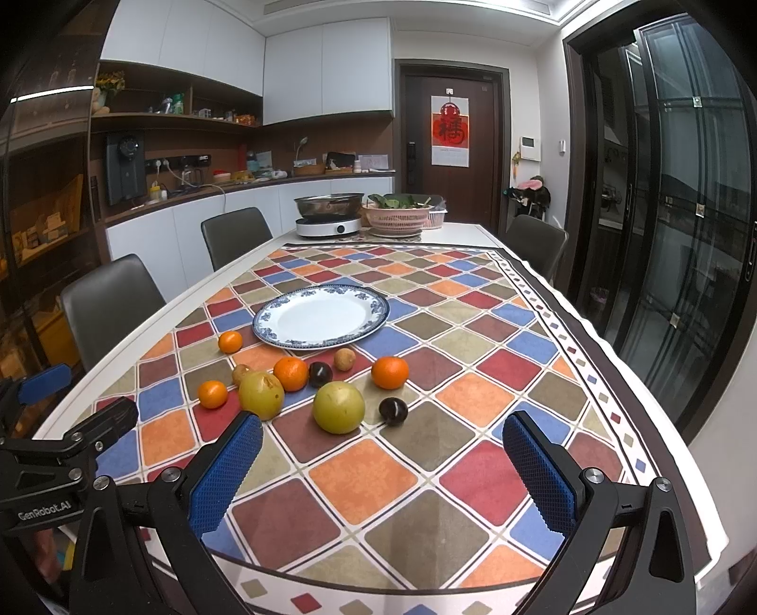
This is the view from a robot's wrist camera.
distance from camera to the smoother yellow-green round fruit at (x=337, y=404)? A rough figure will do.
10 inches from the camera.

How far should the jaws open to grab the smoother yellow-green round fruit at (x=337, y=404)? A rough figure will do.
Best guess: 2 inches.

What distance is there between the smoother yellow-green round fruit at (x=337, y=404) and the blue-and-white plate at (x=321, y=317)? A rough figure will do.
That's roughly 9 inches.

